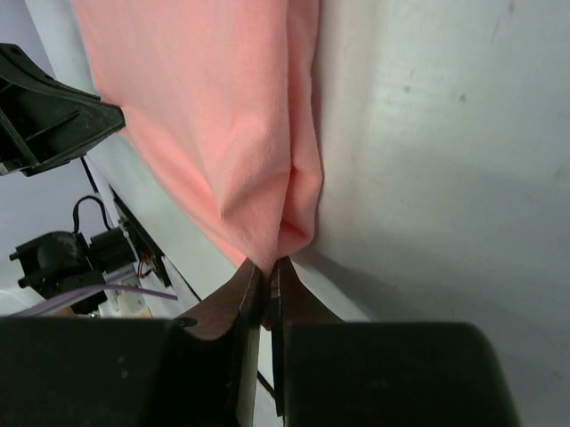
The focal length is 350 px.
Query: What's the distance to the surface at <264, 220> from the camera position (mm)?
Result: 123 millimeters
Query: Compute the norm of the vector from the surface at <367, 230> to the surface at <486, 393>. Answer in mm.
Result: 85 millimeters
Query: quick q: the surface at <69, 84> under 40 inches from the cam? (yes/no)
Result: Yes
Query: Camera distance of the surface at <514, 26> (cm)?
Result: 6.1 centimeters
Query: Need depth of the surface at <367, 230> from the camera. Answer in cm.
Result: 11.5 centimeters
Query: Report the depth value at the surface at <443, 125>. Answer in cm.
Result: 7.9 centimeters
